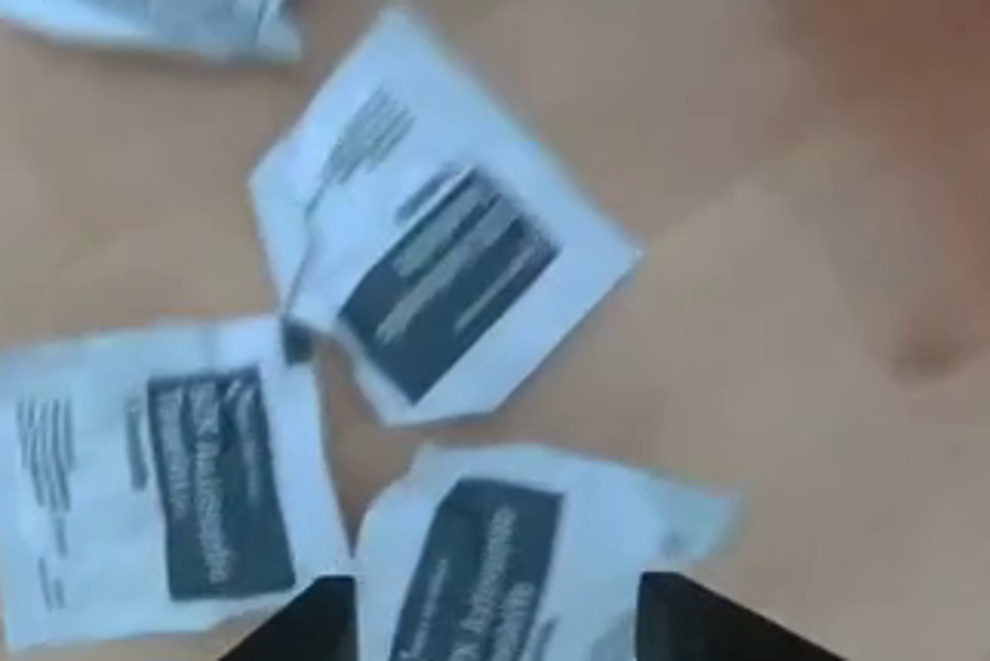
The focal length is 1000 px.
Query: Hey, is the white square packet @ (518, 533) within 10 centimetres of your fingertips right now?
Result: Yes
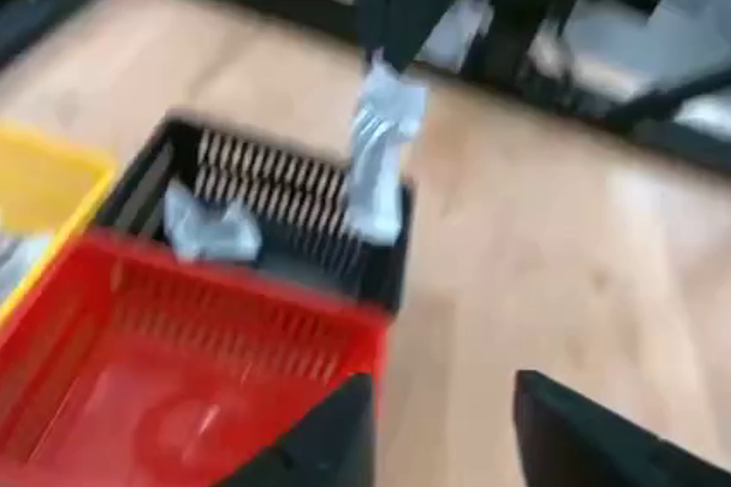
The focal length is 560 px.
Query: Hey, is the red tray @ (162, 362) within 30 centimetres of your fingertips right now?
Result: Yes
